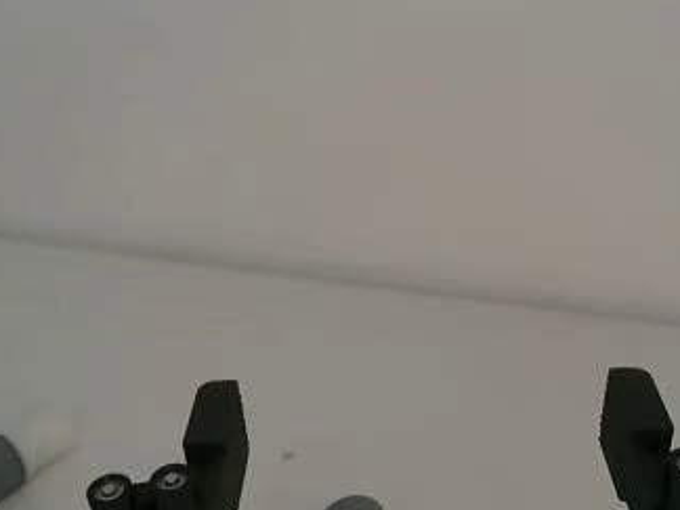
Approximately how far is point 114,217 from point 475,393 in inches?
9.99

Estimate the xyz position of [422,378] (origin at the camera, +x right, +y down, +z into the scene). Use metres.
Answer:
(0.042, 0.063, 0.414)

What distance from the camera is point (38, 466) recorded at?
1.159 feet

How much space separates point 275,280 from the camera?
1.631ft

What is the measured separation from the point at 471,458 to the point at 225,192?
219 millimetres

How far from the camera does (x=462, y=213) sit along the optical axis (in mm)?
459

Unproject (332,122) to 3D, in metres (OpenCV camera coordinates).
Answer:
(-0.003, -0.071, 0.452)

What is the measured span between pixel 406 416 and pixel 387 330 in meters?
0.071

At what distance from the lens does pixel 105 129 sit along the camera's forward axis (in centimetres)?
49.1

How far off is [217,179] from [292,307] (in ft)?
0.286

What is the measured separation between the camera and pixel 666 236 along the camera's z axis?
434 mm

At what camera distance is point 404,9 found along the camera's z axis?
412mm

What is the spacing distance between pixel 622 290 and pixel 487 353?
0.089 m

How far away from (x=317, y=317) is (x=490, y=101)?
0.149 metres

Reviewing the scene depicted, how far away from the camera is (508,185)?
0.443 metres

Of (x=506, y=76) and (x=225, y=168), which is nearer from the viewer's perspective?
(x=506, y=76)

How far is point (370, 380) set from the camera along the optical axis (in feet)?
1.359

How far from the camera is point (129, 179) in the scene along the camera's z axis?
50.4 centimetres

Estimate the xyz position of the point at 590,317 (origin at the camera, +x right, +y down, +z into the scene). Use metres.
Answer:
(0.143, 0.036, 0.461)
